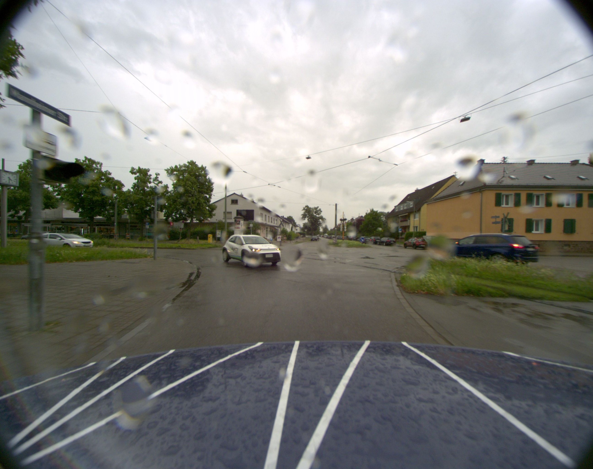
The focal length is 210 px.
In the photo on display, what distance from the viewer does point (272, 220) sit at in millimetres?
53802

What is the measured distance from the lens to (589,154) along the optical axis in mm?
40821

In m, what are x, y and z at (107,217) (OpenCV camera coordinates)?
(-30.73, -3.08, 33.65)

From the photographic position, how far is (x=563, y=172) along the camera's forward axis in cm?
2458

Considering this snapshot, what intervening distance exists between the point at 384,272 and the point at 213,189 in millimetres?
31400

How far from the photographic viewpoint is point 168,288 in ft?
21.8

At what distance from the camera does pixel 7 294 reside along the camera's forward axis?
5415mm

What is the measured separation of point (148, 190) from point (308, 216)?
176 ft

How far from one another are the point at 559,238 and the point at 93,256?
4039cm

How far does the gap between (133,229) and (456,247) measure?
52.7 metres

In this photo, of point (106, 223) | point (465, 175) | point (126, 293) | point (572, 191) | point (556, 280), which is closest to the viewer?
point (126, 293)

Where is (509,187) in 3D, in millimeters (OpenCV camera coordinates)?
(21776, -5038, 21417)

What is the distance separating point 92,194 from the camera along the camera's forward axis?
31.7 metres

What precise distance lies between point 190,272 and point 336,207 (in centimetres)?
2719

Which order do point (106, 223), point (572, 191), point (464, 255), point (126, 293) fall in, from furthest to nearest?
point (106, 223)
point (572, 191)
point (464, 255)
point (126, 293)

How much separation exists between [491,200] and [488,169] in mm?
6273

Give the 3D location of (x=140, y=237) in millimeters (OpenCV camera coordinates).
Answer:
(-24745, 41, 32685)

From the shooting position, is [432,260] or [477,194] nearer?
[432,260]

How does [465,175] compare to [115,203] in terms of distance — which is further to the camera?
[115,203]

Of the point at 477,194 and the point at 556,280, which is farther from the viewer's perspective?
the point at 477,194

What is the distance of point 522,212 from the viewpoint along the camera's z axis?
857 inches

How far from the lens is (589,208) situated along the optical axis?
852 inches

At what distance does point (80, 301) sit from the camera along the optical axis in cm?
520
